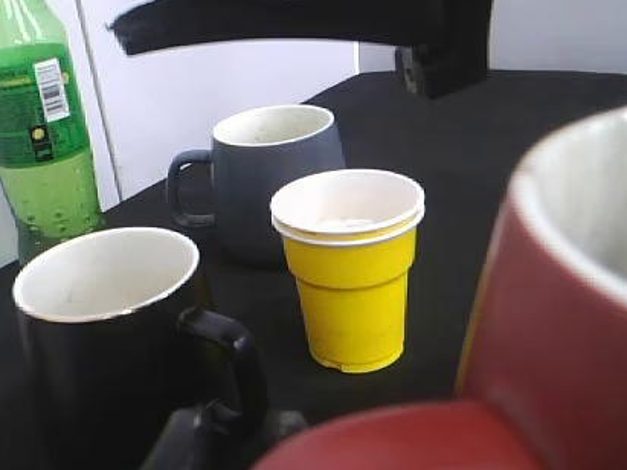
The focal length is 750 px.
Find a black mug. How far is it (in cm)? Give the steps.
Position in the image: (128, 348)
Opposite edges: (34, 393), (211, 311)
Apparent size = √((211 - 34)² + (393 - 311)²) = 195 px
Real size ≈ 8.3 cm
Distance = focal length × real size / apparent size = 750 × 8.3 / 195 = 31.9 cm
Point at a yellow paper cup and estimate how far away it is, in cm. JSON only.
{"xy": [351, 273], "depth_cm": 34.2}
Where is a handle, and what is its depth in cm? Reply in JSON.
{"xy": [182, 218], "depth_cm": 53.7}
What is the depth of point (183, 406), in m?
0.31
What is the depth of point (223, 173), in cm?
47.3
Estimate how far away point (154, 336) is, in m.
0.30
